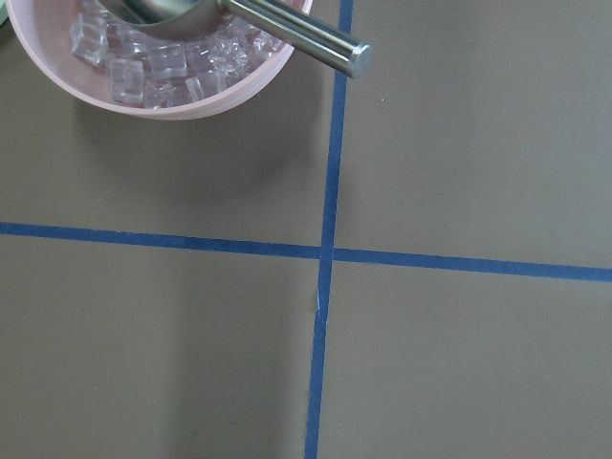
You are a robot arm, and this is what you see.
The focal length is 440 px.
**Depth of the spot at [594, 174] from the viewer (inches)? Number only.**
13.3

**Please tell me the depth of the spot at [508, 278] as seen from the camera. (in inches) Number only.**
13.3

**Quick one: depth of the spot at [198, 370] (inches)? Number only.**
13.8

